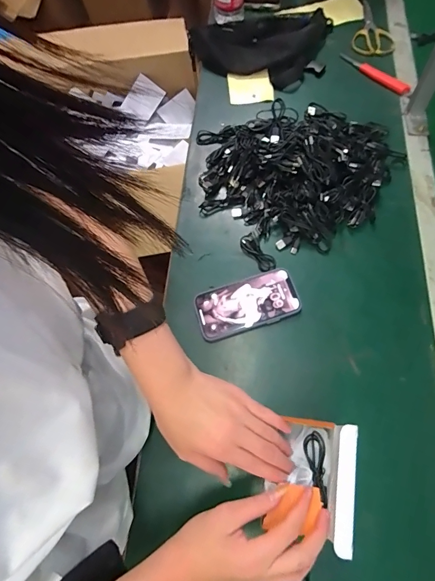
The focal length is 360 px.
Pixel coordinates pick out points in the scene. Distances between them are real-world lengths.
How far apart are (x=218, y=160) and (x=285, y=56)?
0.927 feet

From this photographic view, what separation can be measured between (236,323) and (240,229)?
0.16 metres

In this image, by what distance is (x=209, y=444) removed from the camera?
13.09 inches

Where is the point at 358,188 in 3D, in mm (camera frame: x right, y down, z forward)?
(229, -163, 556)

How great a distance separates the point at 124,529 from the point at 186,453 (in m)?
0.14

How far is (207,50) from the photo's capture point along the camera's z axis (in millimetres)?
716

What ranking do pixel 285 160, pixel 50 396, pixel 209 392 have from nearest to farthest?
pixel 50 396
pixel 209 392
pixel 285 160

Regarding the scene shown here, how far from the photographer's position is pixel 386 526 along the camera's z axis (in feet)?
1.51

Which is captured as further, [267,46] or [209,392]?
[267,46]

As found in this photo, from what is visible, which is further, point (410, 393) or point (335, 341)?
point (335, 341)

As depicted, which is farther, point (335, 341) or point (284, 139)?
point (284, 139)

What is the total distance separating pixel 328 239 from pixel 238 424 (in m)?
0.35

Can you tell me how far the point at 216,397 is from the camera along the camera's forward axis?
342mm

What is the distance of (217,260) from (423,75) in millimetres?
465

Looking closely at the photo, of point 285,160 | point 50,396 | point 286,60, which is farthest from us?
point 286,60

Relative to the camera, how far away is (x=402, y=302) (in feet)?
1.68

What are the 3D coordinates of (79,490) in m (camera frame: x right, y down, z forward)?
(-0.101, 0.148, 0.289)

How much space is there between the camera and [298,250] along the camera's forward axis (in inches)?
22.12

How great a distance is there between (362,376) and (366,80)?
0.59 meters

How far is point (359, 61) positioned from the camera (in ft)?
2.34

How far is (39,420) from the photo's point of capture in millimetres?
268

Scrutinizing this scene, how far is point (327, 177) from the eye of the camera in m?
0.55

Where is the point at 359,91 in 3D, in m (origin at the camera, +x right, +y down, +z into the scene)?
(0.287, -0.401, 0.689)
